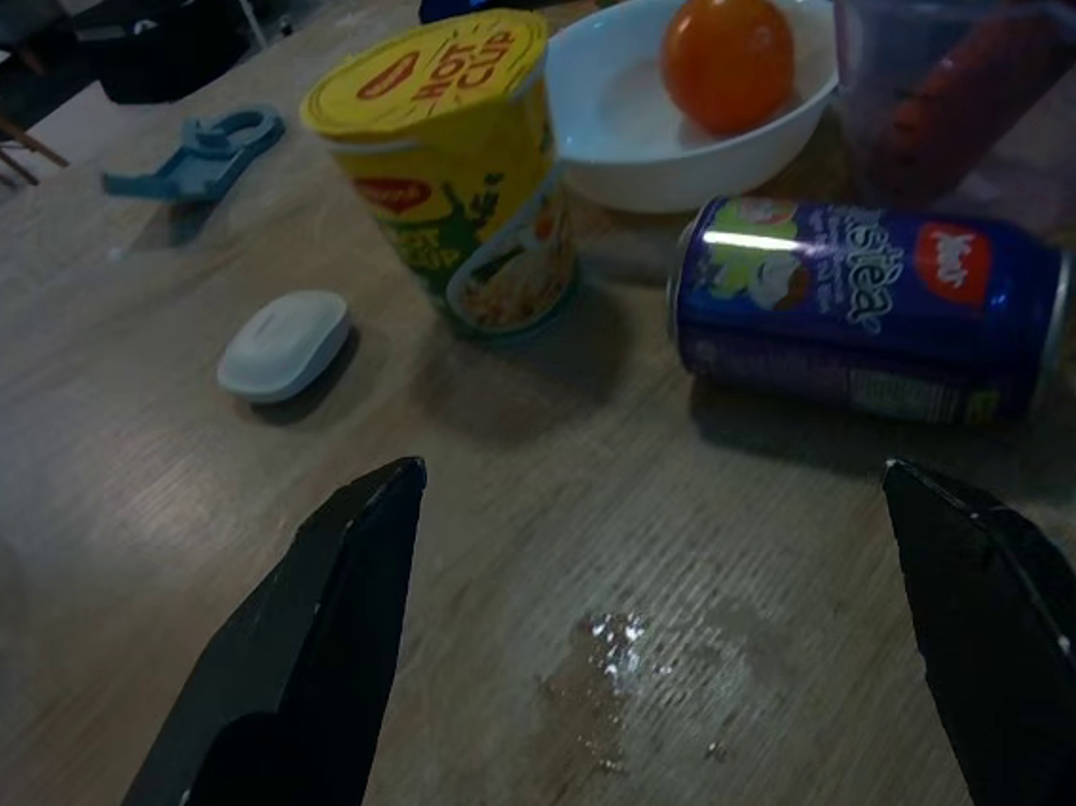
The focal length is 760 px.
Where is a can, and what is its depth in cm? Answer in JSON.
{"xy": [866, 308], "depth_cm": 22.9}
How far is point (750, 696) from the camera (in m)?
0.207
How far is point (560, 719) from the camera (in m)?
0.214
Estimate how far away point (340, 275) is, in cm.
38.8
